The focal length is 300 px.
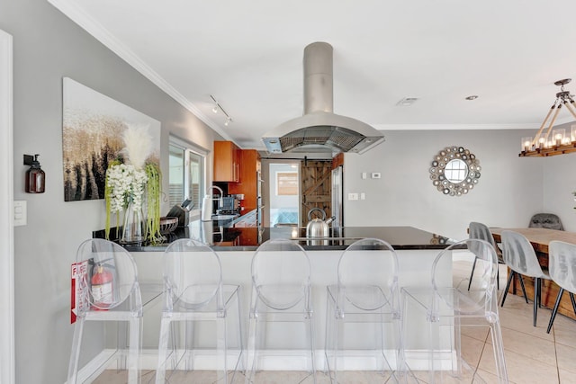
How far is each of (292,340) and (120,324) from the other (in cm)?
125

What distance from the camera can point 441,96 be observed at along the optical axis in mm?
3691

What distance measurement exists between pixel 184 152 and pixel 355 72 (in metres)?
2.56

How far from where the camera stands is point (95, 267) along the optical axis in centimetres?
175

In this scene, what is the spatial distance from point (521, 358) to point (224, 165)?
459 centimetres

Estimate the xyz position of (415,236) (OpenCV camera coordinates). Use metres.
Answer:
(1.01, 0.36, 2.40)

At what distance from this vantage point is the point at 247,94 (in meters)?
3.54

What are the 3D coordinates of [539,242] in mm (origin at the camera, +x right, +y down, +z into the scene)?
(2529, 507, 3049)

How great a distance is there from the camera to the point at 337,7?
1.88m

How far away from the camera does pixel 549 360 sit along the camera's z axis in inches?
89.4

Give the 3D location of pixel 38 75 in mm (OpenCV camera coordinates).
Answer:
(-1342, -629, 1629)

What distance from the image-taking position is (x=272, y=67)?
2.76 m

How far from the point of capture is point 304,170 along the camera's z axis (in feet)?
25.3

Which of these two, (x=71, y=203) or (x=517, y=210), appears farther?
(x=517, y=210)

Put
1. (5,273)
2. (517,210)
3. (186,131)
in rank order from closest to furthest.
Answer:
(5,273) < (186,131) < (517,210)

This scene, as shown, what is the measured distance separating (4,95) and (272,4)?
4.83ft

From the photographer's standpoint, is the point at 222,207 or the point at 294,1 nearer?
the point at 294,1

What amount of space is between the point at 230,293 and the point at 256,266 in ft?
1.14

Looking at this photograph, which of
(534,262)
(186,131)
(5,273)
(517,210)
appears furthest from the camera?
(517,210)

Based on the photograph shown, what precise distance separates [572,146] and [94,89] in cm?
428

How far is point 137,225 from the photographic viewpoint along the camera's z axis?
2.21 m

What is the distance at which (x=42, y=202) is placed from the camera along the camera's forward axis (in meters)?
1.65

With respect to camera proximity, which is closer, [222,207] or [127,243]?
[127,243]
